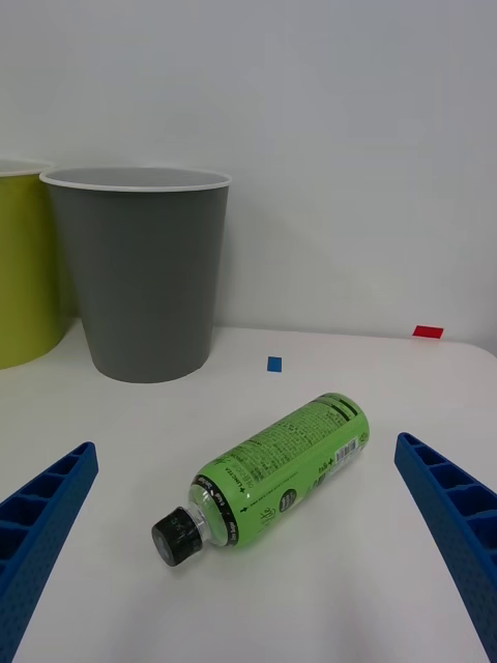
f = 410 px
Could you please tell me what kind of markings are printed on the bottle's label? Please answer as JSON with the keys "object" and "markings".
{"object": "bottle label", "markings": "small printed text and a barcode"}
depth check: the bottle at (272, 473) beyond the gray bin at (145, 281)? Write 1 for yes and 0 for no.
0
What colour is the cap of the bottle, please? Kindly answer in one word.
Black
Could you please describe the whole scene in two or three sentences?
A bottle with a green label and a dark cap lies on its side on a white surface, between two blue gripper fingers. Behind it stand a dark gray bin and a partly visible yellow-green bin against a plain pale wall. A small blue marker and a small red marker are also on the surface.
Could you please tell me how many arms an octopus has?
An octopus has eight arms.
If I'm looking through this camera, how far away is the green bin at (27, 269), in mm? Reply in plain English.
It's 475 millimetres away.
